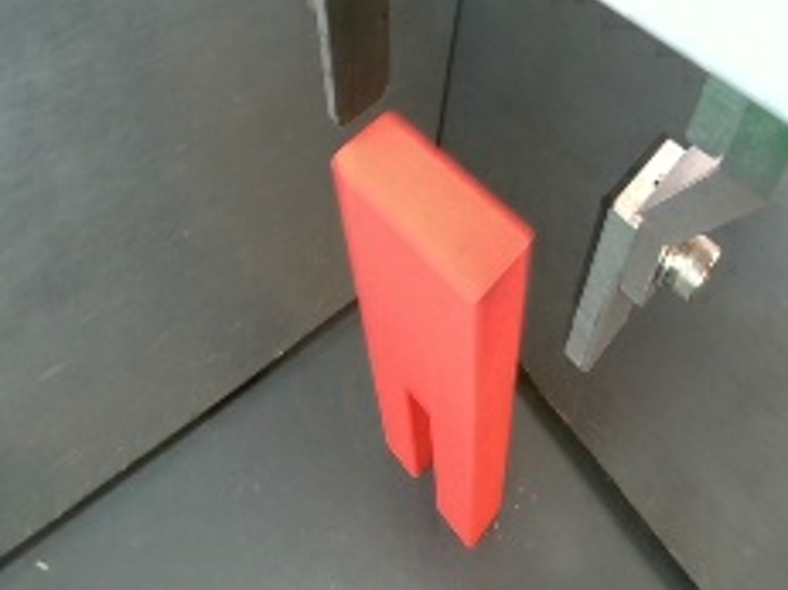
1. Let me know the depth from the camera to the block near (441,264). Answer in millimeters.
151
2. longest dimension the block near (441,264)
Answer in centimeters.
15.4
